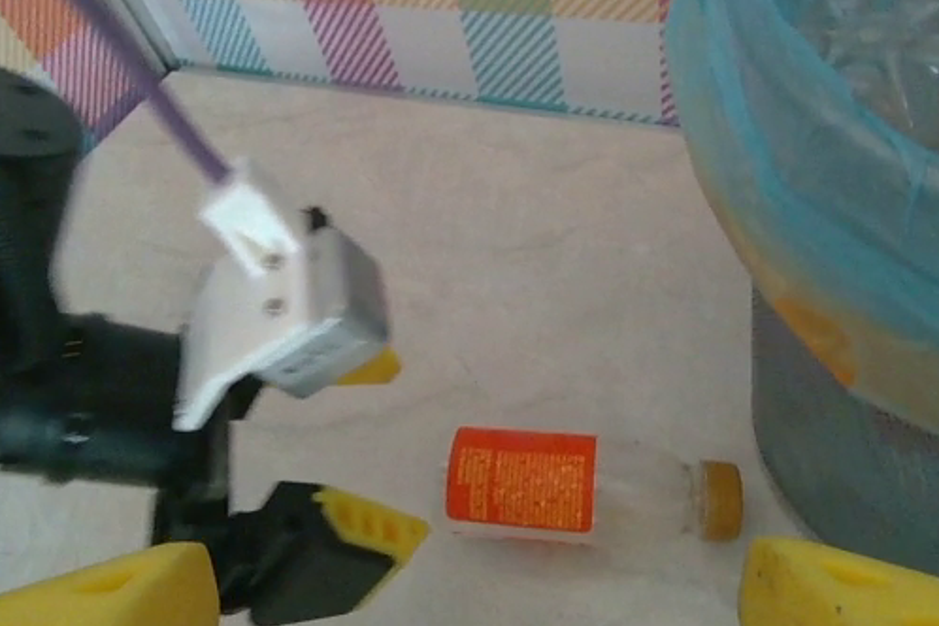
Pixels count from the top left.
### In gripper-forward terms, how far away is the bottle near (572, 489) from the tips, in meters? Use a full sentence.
The fingertips would draw even with the bottle near (572, 489) after a forward move of 0.223 m.

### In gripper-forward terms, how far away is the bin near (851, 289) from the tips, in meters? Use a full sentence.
The fingertips would draw even with the bin near (851, 289) after a forward move of 0.103 m.

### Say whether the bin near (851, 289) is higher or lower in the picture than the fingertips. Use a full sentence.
In the picture, the bin near (851, 289) appears higher than the fingertips.

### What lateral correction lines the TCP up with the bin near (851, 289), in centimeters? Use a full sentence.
Relative to the jaws, the side-to-side position of the bin near (851, 289) is 9.7 cm right.

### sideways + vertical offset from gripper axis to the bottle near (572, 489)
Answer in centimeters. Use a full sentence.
To center the bottle near (572, 489) on the tool axis, the gripper moves 5.1 cm right and 17.6 cm down.

